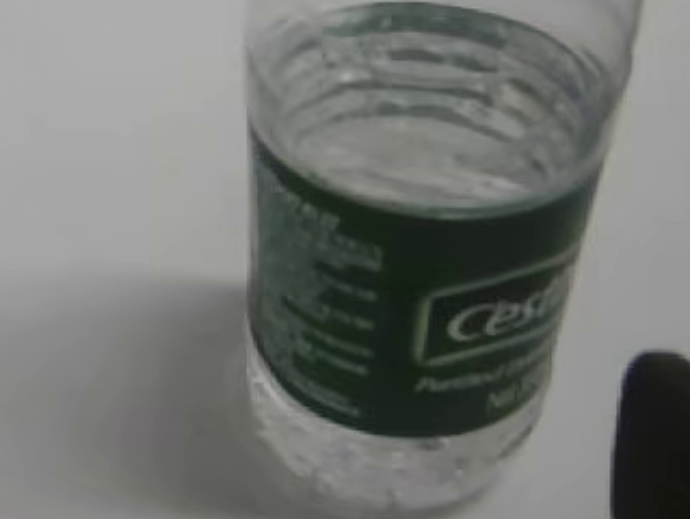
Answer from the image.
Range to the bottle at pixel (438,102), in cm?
around 14.7cm
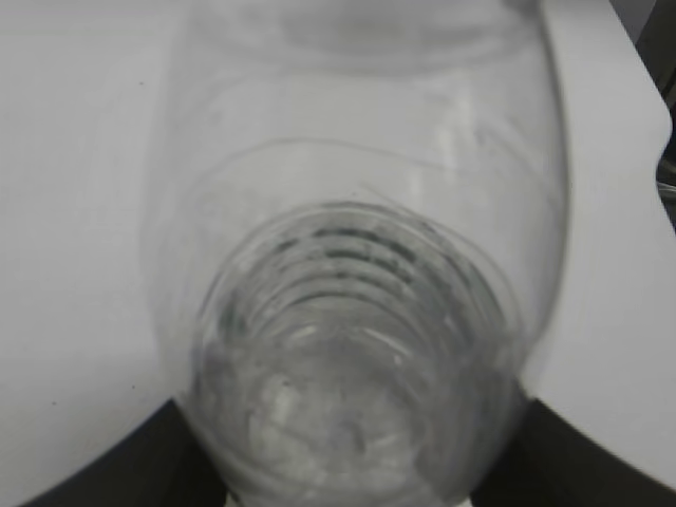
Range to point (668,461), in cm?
around 14.7cm
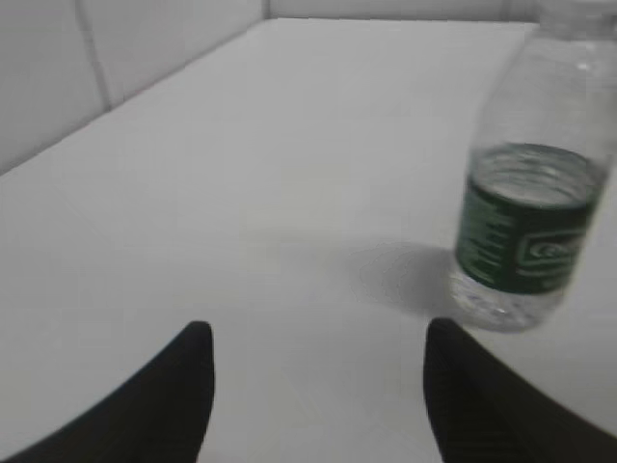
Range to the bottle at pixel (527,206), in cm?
around 19.8cm
